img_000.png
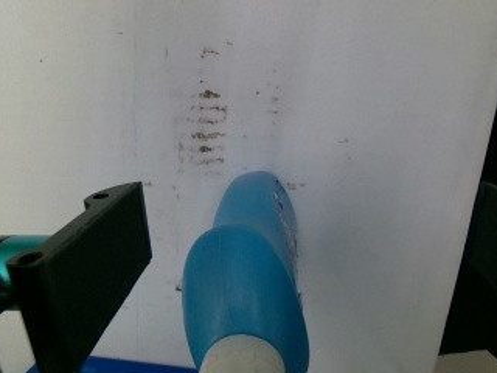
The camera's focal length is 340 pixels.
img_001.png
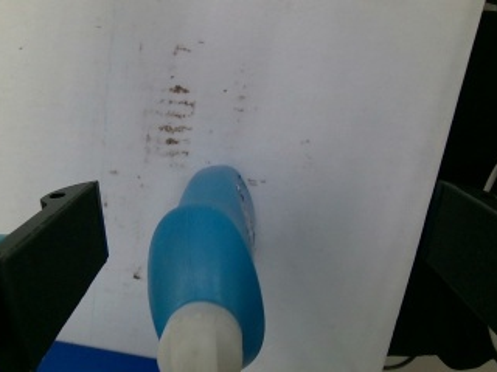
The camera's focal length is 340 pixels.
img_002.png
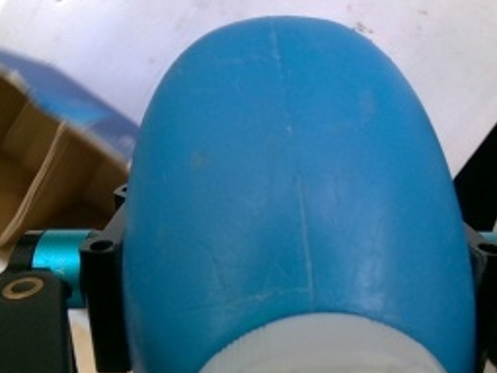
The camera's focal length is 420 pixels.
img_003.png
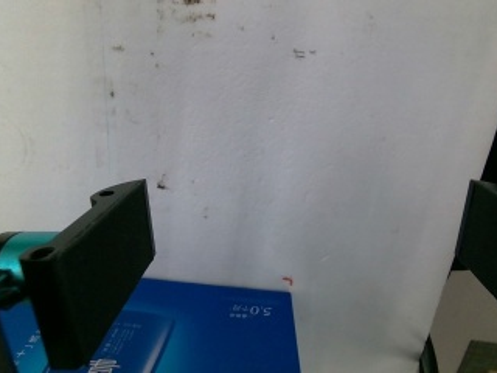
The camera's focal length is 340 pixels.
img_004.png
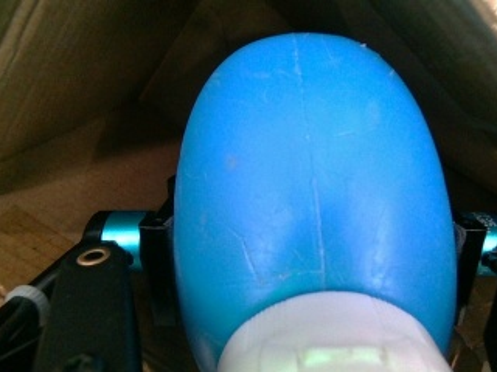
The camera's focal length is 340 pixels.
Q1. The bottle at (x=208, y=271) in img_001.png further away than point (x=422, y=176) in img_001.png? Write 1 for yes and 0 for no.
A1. 0

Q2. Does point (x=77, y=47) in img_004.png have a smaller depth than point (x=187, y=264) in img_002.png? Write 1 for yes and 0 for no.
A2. 0

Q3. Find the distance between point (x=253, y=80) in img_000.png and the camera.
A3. ~27.8 centimetres

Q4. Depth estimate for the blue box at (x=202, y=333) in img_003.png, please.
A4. ~24.8 centimetres

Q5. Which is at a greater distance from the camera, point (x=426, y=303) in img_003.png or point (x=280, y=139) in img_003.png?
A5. Point (x=426, y=303) in img_003.png

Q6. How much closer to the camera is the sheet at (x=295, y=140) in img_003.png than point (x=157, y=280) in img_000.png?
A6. 6.9 centimetres

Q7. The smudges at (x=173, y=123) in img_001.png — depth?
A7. ~29.7 centimetres

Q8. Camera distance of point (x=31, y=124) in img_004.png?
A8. ~9.5 centimetres

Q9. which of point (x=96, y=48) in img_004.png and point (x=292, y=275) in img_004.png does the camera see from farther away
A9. Point (x=96, y=48) in img_004.png

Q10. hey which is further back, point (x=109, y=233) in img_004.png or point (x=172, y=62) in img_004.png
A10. Point (x=172, y=62) in img_004.png

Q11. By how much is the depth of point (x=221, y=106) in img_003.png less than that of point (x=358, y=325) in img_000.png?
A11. 6.3 centimetres

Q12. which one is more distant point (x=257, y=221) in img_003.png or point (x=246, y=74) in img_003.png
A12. Point (x=257, y=221) in img_003.png

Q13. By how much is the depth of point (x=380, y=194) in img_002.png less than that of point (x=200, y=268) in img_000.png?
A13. 8.0 centimetres

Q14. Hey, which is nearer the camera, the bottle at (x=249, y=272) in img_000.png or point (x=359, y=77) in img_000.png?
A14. The bottle at (x=249, y=272) in img_000.png

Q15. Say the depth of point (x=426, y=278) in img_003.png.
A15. ~29.4 centimetres

